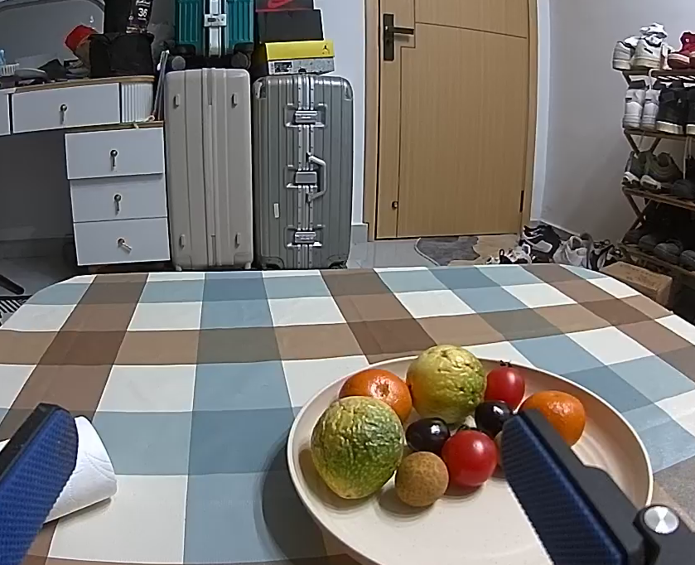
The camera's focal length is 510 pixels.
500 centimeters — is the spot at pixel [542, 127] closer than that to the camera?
yes
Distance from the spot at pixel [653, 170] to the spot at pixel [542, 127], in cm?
147.3 centimeters
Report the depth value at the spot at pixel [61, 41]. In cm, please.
220.4 centimeters
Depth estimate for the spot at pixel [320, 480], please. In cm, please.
30.4 centimeters
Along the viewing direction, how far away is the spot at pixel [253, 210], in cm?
216.2 centimeters
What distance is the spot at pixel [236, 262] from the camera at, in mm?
2194 millimeters
